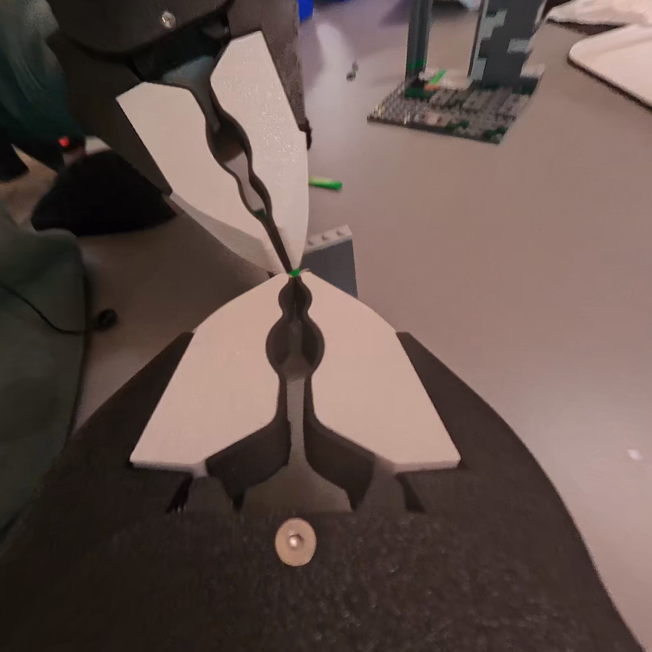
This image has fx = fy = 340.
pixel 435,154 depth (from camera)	30.2 centimetres
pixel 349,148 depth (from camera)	32.5 centimetres
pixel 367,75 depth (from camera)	39.0 centimetres
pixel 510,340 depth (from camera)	21.0 centimetres
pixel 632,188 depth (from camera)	25.4 centimetres
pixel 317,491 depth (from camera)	18.3 centimetres
